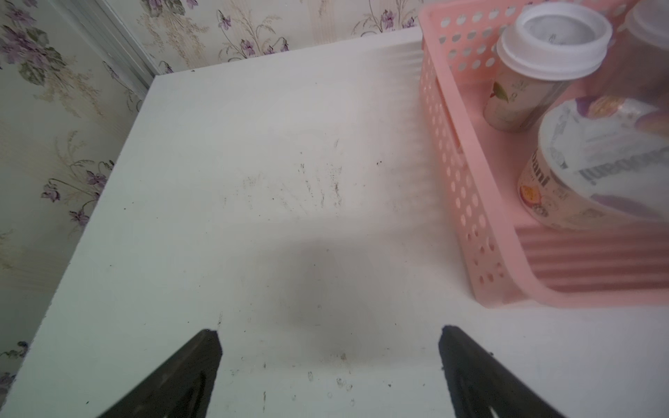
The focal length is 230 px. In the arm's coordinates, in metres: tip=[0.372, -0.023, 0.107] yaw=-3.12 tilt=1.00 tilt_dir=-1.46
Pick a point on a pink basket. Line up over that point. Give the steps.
Pink basket: at (584, 263)
Going straight down, the gripper lands at: (350, 344)
Gap right in the image ≈ 0.181 m
Gap up in the image ≈ 0.049 m
Image right, in the arm's axes = (cos(yaw), sin(yaw)) = (cos(-3.12), sin(-3.12)) = (-1.000, -0.022)
Image up, in the arm's axes = (-sin(yaw), cos(yaw)) = (0.022, -1.000)
Move = gap right × image right + gap up × image up = 0.181 × (-1.000, -0.022) + 0.049 × (0.022, -1.000) = (-0.180, -0.053) m
New position = tip + move = (0.372, -0.023) + (-0.180, -0.053) = (0.192, -0.076) m
Length of the move = √((-0.180)² + (-0.053)²) = 0.188 m
Lined up before the move (within 0.02 m)? 0.188 ≥ 0.02, so no
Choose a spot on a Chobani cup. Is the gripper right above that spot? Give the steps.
Chobani cup: at (593, 182)
Going straight down, the gripper lands at: (350, 344)
Gap right in the image ≈ 0.162 m
Gap up in the image ≈ 0.082 m
Image right, in the arm's axes = (cos(yaw), sin(yaw)) = (cos(-3.12), sin(-3.12)) = (-1.000, -0.022)
Image up, in the arm's axes = (-sin(yaw), cos(yaw)) = (0.022, -1.000)
Move = gap right × image right + gap up × image up = 0.162 × (-1.000, -0.022) + 0.082 × (0.022, -1.000) = (-0.160, -0.086) m
New position = tip + move = (0.372, -0.023) + (-0.160, -0.086) = (0.212, -0.109) m
Length of the move = √((-0.160)² + (-0.086)²) = 0.182 m
Lined up (within 0.02 m)? 0.182 ≥ 0.02, so no
